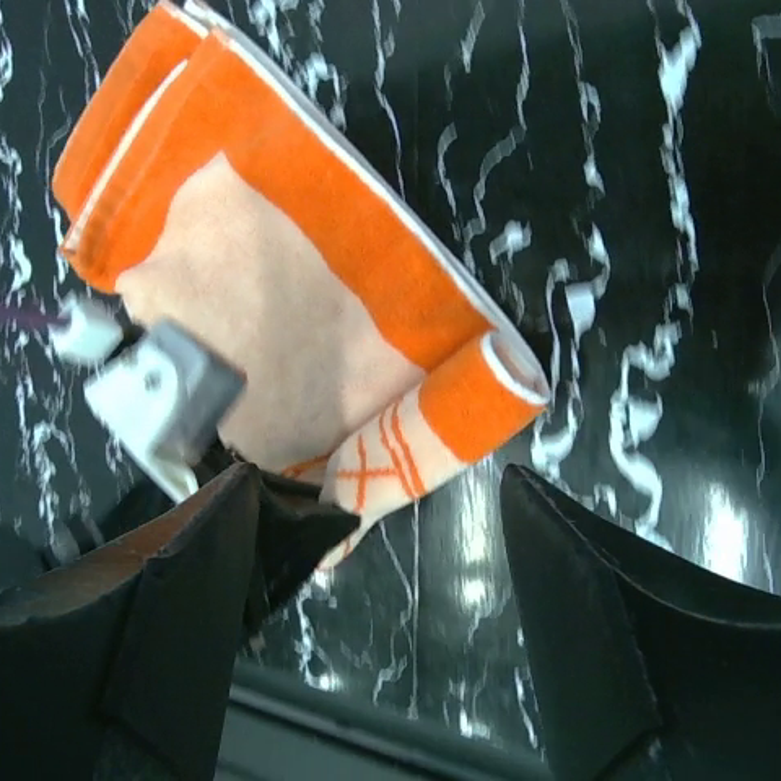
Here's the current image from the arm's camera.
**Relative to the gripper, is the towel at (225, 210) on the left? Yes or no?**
yes

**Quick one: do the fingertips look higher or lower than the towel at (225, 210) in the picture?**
lower

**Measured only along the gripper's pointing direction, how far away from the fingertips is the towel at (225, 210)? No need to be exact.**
25 cm

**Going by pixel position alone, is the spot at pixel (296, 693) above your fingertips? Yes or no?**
no

